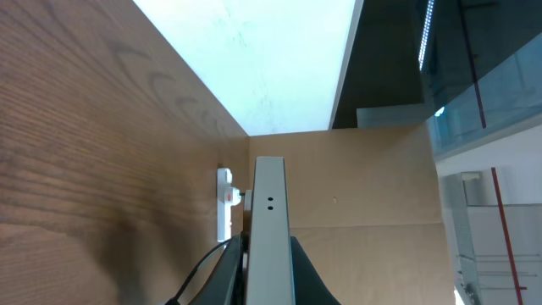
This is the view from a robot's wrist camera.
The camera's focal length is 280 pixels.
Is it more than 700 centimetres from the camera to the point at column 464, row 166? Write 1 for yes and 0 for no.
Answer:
0
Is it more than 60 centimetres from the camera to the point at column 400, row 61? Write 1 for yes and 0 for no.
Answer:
1
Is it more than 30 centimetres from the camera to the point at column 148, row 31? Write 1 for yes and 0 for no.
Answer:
1
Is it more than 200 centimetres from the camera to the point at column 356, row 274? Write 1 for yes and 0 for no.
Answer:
0
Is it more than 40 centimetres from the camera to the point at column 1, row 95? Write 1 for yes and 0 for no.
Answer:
0
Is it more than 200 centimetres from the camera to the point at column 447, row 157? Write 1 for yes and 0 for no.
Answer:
1
